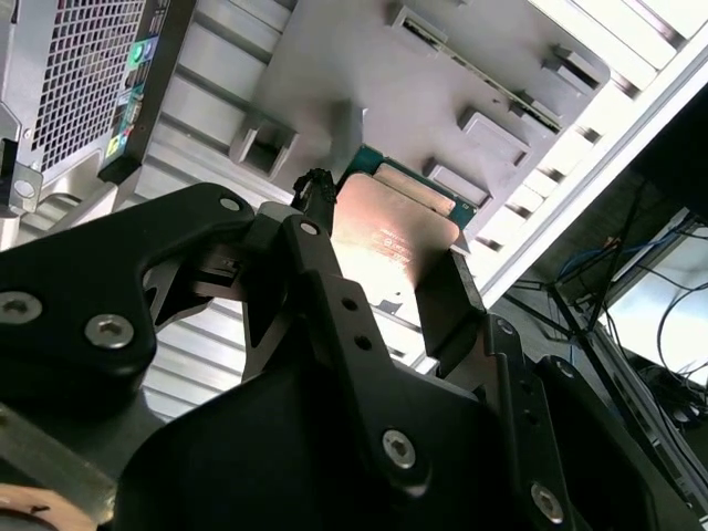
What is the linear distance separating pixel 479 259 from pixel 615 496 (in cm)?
33.3

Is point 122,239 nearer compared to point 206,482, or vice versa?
point 206,482

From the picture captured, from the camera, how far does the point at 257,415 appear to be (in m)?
0.066

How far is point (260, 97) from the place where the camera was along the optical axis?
32.6cm

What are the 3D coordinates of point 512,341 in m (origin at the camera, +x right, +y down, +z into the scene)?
(0.043, 0.021, 0.118)

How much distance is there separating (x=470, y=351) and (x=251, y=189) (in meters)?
0.292

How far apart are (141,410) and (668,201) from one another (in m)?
1.554

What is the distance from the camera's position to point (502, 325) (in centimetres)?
12.3

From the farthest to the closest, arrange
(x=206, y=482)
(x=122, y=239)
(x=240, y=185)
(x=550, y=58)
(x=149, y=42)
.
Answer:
1. (x=240, y=185)
2. (x=550, y=58)
3. (x=149, y=42)
4. (x=122, y=239)
5. (x=206, y=482)

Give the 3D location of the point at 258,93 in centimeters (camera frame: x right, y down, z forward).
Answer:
(-7.0, -12.5, 32.5)

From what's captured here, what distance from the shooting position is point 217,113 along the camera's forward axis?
337mm

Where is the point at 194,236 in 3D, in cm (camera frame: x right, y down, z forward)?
(-3.4, -0.6, 9.3)

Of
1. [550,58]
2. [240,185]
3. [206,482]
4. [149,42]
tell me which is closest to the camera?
[206,482]

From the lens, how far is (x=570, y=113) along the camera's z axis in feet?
1.077

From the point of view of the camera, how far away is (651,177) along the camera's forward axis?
1.136 m

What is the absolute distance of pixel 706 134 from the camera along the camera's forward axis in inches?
41.20

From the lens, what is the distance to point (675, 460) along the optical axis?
3.204 feet

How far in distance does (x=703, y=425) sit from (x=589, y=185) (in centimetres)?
192.5

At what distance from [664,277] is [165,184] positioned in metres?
1.403

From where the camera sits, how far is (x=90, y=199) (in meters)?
0.286

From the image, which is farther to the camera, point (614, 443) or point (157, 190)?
point (157, 190)

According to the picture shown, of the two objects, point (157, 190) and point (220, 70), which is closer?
point (220, 70)

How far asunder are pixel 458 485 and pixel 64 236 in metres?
0.080
